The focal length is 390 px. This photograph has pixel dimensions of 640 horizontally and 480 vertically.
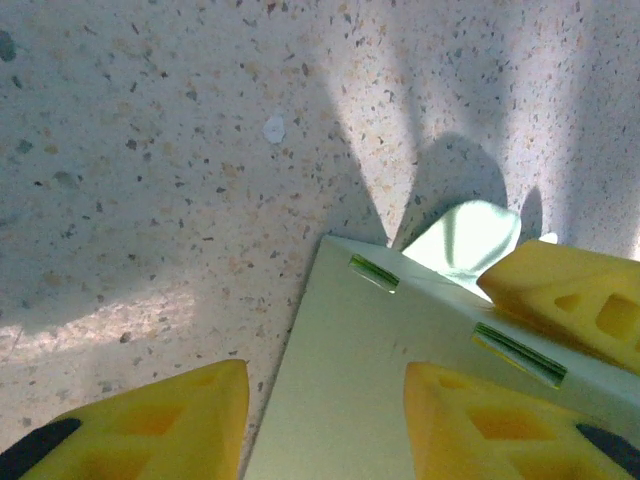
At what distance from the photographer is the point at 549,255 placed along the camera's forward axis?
107mm

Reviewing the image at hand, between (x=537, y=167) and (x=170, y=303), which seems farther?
(x=537, y=167)

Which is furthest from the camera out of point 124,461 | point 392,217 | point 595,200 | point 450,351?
point 595,200

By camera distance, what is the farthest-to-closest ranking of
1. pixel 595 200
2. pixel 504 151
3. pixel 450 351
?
pixel 595 200 → pixel 504 151 → pixel 450 351

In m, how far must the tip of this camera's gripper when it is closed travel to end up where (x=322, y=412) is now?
0.042

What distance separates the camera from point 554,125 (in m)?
0.204

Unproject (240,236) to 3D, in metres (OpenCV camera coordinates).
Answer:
(-0.025, -0.001, 0.122)

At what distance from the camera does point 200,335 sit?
0.126 m

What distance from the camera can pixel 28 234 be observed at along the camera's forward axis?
91mm

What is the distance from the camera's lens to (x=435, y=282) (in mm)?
120

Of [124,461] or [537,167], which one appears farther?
[537,167]

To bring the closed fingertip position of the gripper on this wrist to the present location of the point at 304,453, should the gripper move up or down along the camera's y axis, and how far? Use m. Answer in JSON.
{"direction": "down", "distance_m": 0.039}

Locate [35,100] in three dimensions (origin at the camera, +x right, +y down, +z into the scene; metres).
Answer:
(-0.062, -0.030, 0.083)

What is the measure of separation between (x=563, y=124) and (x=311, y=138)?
16.1cm

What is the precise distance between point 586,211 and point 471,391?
24.7cm

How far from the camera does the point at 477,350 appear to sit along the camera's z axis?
0.304ft

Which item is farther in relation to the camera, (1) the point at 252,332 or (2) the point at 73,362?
(1) the point at 252,332

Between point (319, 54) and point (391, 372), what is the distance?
0.096m

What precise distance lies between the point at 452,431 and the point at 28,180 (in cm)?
10.1

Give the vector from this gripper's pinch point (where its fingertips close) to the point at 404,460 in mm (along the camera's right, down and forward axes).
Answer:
(22, 26, 12)

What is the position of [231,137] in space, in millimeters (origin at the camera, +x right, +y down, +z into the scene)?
(-25, -29, 110)

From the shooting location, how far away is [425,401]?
0.246 feet

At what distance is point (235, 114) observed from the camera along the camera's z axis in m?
0.109

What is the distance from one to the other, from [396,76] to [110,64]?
0.295 feet

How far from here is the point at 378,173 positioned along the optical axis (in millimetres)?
145

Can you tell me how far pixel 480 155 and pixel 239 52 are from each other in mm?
120

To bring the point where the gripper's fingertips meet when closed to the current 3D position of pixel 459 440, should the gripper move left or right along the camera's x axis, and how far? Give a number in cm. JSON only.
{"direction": "right", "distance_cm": 2.0}
